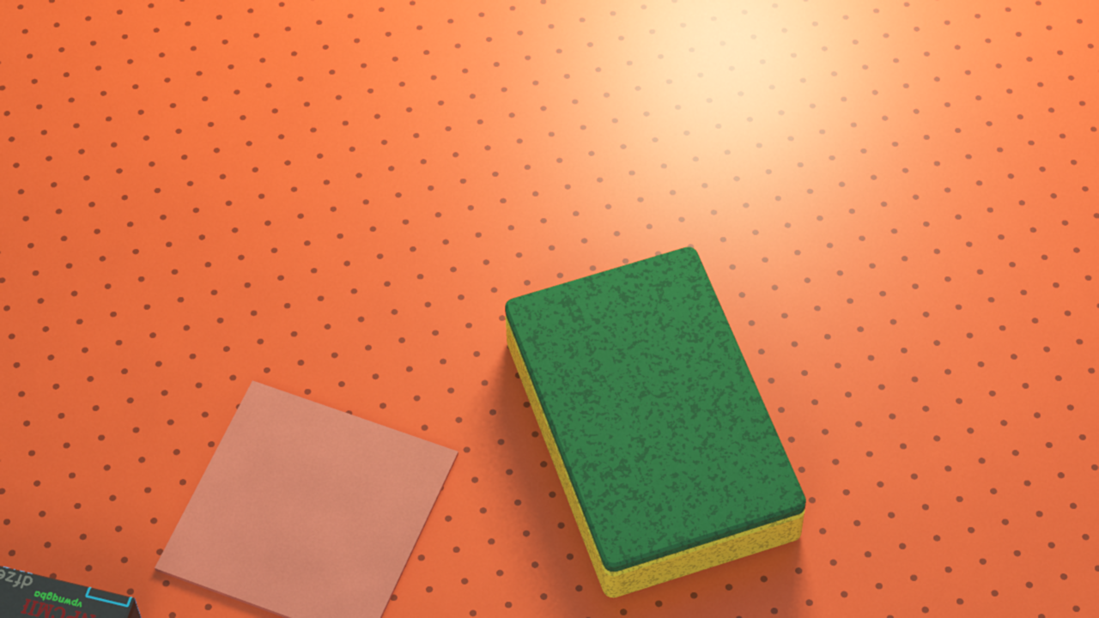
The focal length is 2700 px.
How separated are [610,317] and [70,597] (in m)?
0.208

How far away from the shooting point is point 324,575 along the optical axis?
0.917 meters

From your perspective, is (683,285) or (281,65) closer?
(683,285)

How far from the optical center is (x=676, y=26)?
103.9 cm

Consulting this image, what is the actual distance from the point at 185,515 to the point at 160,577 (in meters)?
0.024

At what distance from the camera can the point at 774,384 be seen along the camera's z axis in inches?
37.63

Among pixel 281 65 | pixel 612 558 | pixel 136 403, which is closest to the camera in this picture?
pixel 612 558

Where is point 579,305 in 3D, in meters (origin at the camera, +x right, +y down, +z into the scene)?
(0.010, -0.001, 0.943)

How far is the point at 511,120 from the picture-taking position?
1017mm

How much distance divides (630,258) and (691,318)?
2.10 inches

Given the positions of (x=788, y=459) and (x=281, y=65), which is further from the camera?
(x=281, y=65)

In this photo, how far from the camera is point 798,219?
992 mm

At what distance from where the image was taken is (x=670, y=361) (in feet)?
3.053

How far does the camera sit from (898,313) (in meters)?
0.970

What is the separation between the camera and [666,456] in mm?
911

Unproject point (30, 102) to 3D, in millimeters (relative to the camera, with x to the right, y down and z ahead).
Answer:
(-197, -78, 1025)
